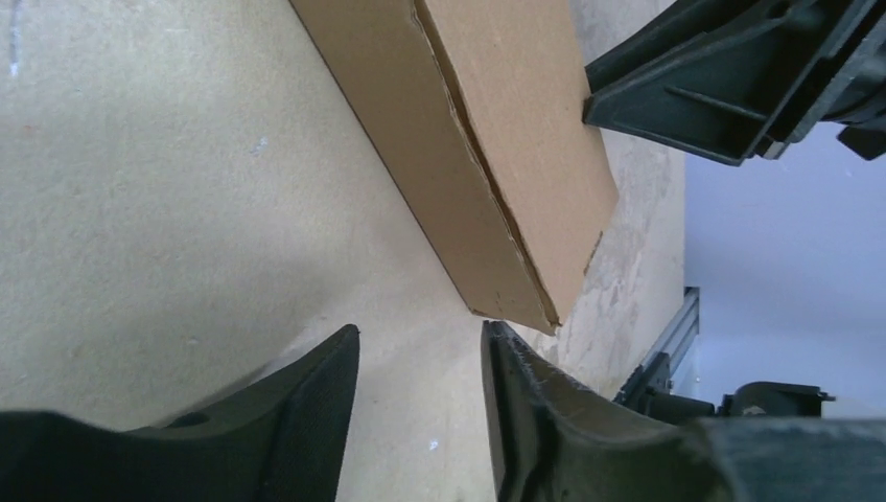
Is the gripper pointing at the box seen at (460, 70) tightly enough, meaning within 2.7 cm? Reply YES or NO. Answer: NO
